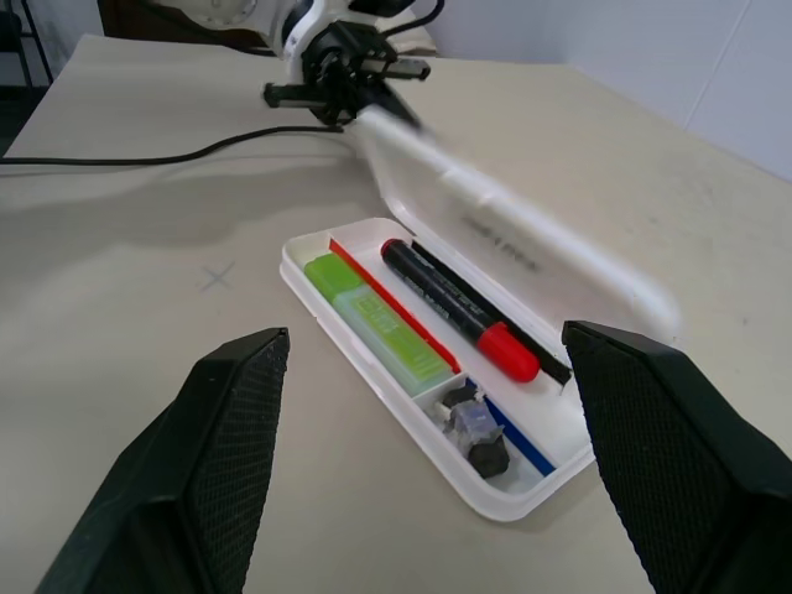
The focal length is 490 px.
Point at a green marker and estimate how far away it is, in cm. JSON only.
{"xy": [416, 365], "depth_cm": 24.1}
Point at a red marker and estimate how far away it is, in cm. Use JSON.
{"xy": [490, 334], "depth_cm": 26.5}
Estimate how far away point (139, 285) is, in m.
0.276
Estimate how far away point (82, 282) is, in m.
0.270
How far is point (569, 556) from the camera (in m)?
0.195
